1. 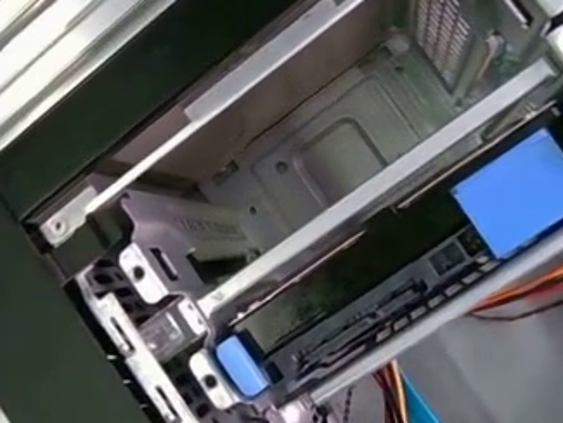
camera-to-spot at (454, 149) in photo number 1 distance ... 0.183 m
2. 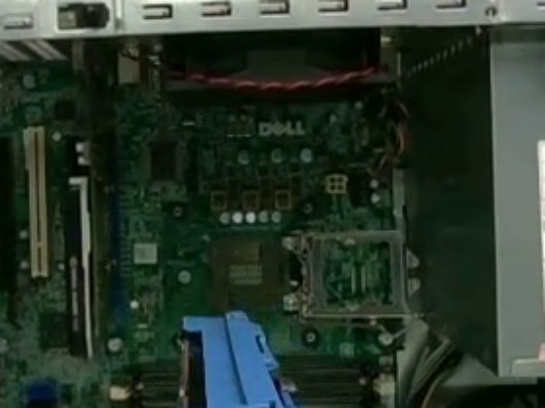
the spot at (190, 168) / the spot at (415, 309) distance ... 0.148 m
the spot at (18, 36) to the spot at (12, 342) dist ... 0.220 m
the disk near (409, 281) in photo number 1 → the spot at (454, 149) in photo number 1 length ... 0.035 m
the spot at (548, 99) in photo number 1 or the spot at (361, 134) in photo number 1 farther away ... the spot at (361, 134) in photo number 1
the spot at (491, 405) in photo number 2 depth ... 0.468 m
